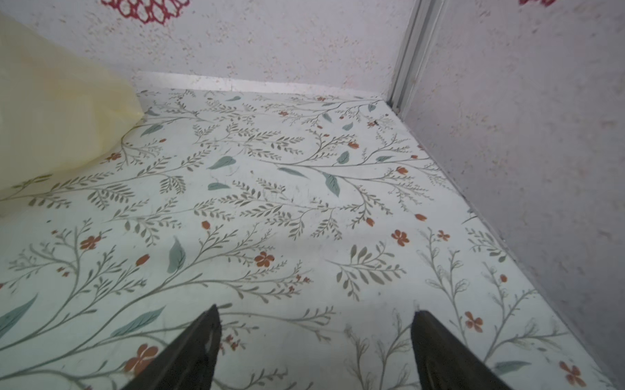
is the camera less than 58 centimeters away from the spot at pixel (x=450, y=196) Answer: yes
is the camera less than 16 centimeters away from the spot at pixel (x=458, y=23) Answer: no
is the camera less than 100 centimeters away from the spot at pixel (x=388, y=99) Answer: yes
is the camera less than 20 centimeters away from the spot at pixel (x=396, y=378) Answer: yes
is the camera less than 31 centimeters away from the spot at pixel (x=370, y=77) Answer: no
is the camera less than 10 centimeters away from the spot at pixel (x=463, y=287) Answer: no
